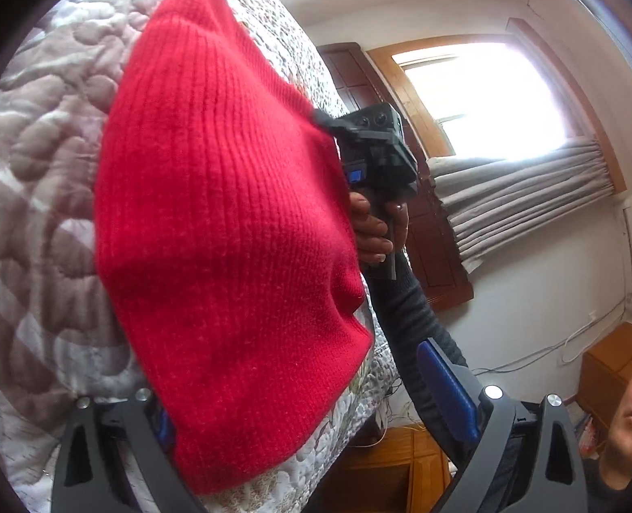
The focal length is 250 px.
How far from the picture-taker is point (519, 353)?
1036 mm

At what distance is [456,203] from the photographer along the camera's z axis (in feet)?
3.60

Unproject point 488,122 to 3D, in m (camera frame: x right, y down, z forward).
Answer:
(1.138, -0.915, 1.183)

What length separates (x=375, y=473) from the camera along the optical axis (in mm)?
839

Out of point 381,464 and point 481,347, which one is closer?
point 381,464

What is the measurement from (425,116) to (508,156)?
549mm

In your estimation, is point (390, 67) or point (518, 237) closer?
point (518, 237)

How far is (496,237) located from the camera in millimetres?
1016

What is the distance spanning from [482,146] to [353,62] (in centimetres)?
98.8

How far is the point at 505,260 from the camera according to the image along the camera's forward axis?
1.09 metres

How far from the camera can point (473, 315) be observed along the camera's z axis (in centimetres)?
116.3

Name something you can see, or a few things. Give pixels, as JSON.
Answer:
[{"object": "red knit garment", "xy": [222, 246]}, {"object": "quilt", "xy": [39, 165]}]

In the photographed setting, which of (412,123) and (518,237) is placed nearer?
(518,237)

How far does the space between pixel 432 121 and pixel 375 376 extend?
1443mm

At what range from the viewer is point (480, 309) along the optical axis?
1.15m

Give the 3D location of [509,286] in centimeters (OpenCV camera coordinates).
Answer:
(108.8, 15.0, 108.5)

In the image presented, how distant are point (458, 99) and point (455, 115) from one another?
0.551 ft

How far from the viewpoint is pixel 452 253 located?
1.14 meters
